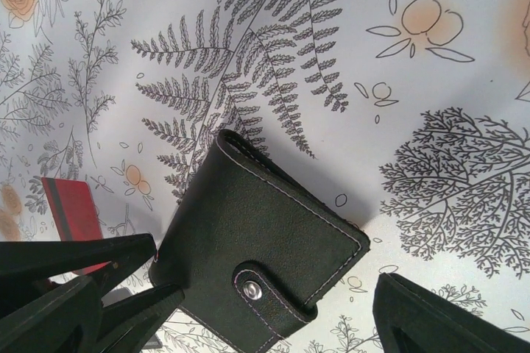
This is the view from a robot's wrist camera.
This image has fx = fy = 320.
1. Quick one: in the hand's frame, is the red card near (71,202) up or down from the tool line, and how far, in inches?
It's 1.6 inches down in the gripper's frame.
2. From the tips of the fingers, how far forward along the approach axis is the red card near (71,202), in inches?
4.8 inches ahead.
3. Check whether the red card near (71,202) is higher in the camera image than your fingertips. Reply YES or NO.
YES.
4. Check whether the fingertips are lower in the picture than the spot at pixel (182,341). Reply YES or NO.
NO.
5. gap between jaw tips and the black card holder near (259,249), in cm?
It's 4.4 centimetres.
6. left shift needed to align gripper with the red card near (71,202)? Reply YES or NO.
YES.
